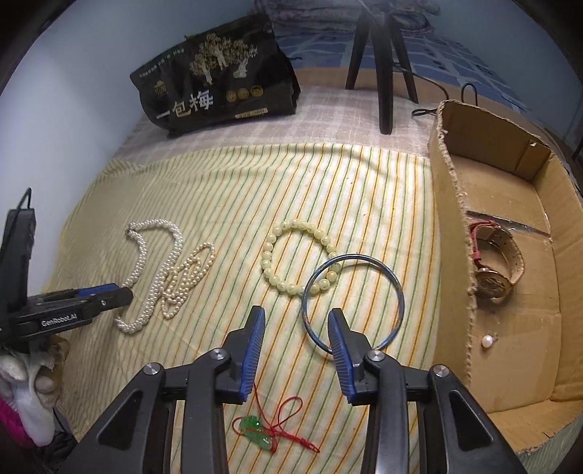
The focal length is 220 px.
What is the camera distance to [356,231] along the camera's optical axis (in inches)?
6.54

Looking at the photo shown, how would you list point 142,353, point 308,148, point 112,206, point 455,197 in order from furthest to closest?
1. point 112,206
2. point 308,148
3. point 142,353
4. point 455,197

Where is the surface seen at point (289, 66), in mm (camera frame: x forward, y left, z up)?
(215, 5, 242)

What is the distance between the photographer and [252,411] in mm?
126

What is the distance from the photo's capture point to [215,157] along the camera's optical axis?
238 millimetres

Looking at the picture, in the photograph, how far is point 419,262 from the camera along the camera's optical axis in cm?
14.6

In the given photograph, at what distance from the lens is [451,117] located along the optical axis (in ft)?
0.467

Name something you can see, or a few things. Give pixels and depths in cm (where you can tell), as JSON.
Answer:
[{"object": "black printed bag", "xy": [215, 80], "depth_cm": 21.6}, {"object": "red-strapped watch", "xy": [496, 263]}, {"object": "pale green bead bracelet", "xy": [299, 257]}, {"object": "cardboard box", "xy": [452, 204], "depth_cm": 10.8}, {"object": "blue metal bangle", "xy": [353, 299]}, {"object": "tripod", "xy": [383, 62]}]

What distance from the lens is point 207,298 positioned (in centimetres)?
16.8

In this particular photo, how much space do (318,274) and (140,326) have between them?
0.559ft

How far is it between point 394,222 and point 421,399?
13.2 cm

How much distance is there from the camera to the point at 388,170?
0.599 feet

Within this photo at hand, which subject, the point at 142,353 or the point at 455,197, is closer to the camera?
the point at 455,197

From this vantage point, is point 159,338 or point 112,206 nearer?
point 159,338

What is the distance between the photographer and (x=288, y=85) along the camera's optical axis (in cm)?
22.5

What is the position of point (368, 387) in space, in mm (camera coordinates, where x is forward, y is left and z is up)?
(64, -26, -46)

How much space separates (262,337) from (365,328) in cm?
6.8

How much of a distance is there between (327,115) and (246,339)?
0.877 ft
